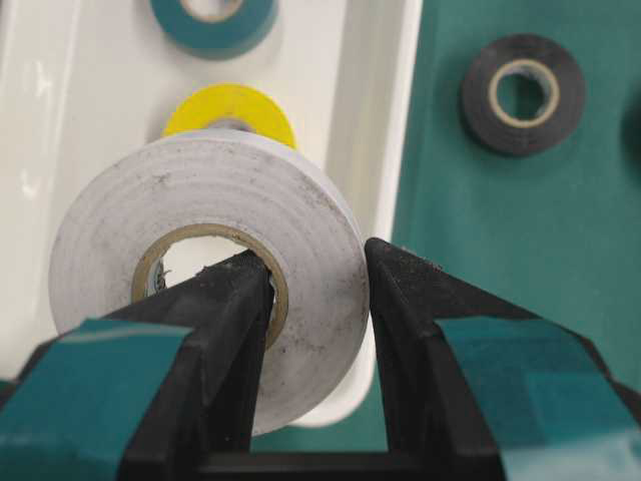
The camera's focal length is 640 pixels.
What is the distance between the camera and point (204, 356) in mm? Just the number.
92
quick q: point (91, 195) farther from cam than point (80, 162)?
No
If you stretched a string from point (204, 356) straight to point (358, 66), how long would it be in mm? Just the number.
308
Does point (553, 182) lie beyond 190 millimeters of the camera?
Yes
Any idea how far point (553, 182) is from point (91, 195) in mm? Just the number.
297
Could you estimate how far point (181, 335) is from the camera in mm? Just the number.
96
How far into the scene is point (73, 36), counting from the camera in mm? Just the number.
381
From where this photo was taken, how far away is point (358, 66) in mm? Just the number.
374
